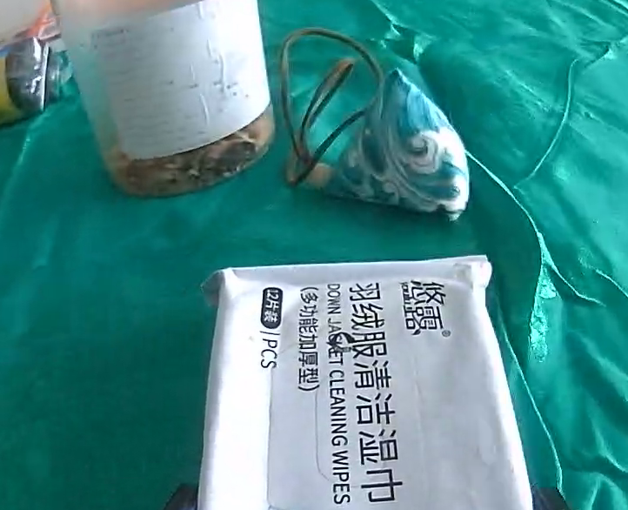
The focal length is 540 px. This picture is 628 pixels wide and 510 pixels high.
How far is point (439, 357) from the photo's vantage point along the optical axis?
0.386 ft

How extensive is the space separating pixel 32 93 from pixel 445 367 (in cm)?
31.0

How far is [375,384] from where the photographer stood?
11.4 cm

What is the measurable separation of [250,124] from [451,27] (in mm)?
208

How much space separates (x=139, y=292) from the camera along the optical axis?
0.591 ft

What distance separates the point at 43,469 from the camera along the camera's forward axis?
13.2cm

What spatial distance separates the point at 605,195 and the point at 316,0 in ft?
1.029

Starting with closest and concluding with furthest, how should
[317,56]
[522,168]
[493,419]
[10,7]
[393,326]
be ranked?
[493,419] < [393,326] < [522,168] < [317,56] < [10,7]

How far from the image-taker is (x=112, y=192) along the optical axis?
23.0 centimetres

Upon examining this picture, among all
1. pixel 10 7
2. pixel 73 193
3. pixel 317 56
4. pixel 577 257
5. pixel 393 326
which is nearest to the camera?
pixel 393 326

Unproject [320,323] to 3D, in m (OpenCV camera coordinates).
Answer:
(0.002, 0.016, 0.127)

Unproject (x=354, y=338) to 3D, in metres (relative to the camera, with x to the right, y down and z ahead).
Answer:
(0.009, 0.019, 0.124)

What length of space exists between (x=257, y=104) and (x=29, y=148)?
15.3 cm

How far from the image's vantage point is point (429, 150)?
0.585 feet

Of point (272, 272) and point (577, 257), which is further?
point (577, 257)

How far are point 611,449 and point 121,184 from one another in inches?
8.38

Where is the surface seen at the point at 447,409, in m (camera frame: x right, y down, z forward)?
(0.028, 0.032, 0.107)

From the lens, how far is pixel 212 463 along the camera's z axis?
0.102 metres

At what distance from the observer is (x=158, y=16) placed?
0.173 m

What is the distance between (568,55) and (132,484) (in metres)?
0.344

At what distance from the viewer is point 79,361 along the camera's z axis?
16.1cm

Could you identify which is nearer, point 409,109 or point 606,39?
point 409,109

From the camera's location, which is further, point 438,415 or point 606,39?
point 606,39
